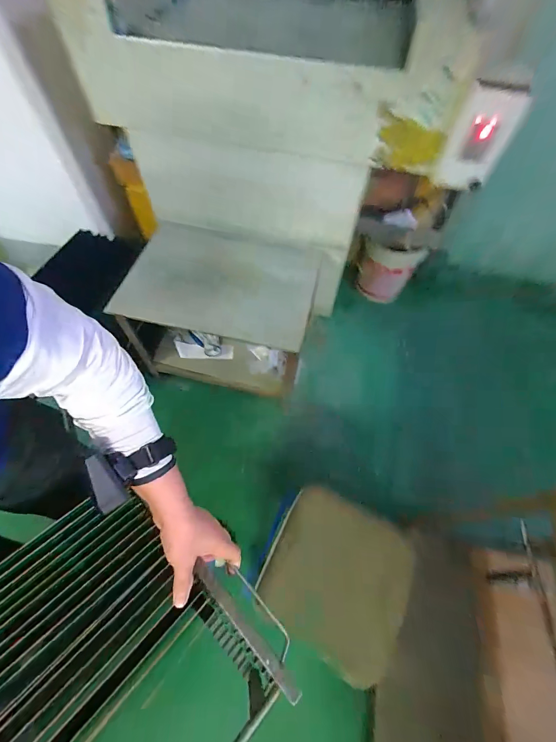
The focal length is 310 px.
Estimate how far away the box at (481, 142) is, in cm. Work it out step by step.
Edges: (506, 85), (453, 190)
True size: about 28.8 cm
Apparent size = sqrt((506 - 453)^2 + (190 - 85)^2) = 118 px
Distance = focal length * true size / apparent size = 310 * 28.8 / 118 = 75.7 cm
